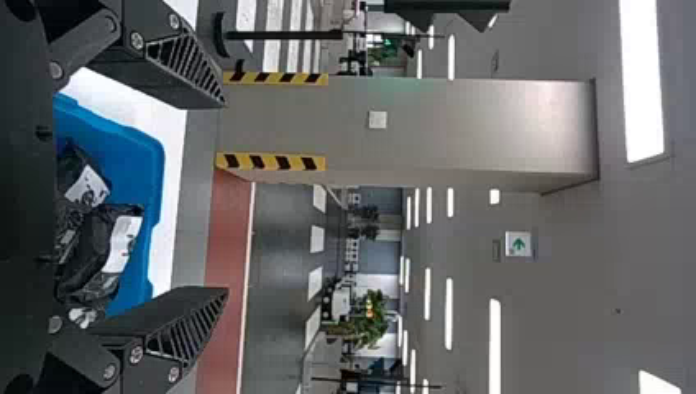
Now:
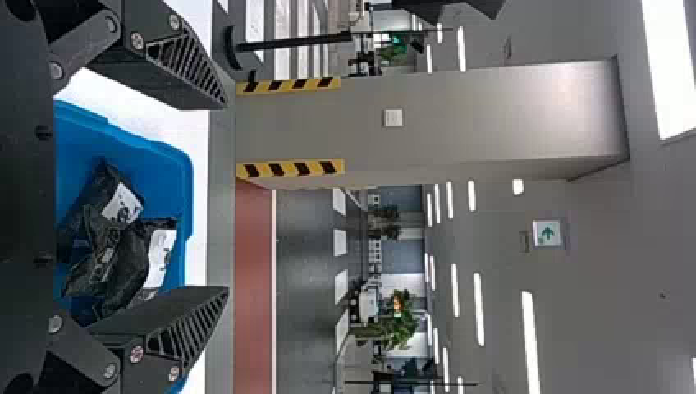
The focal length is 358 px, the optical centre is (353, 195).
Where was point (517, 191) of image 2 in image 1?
[494, 201]
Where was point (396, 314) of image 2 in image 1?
[368, 314]
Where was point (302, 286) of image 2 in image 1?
[276, 280]
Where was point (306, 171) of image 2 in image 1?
[286, 166]
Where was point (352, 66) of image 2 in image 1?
[342, 64]
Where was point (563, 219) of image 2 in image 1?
[534, 231]
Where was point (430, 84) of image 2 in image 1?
[417, 90]
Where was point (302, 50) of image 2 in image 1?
[293, 43]
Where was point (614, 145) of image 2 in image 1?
[586, 164]
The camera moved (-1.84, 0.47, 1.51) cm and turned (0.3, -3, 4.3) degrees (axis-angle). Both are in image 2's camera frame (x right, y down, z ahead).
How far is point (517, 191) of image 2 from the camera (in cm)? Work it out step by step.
Match in image 1: (494, 201)
Lens distortion: small
Without the rotation = (494, 201) rotated by (-0.3, 3, -4.3) degrees = (516, 191)
Shift in x = 516 − 517 = -1 px, too small to triangulate
Depth ≈ 430.6 cm
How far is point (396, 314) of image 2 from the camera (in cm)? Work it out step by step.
Match in image 1: (368, 314)
Lens distortion: small
Without the rotation = (368, 314) rotated by (-0.3, 3, -4.3) degrees = (396, 314)
Shift in x = 396 − 396 = 0 px, too small to triangulate
Depth ≈ 947.5 cm
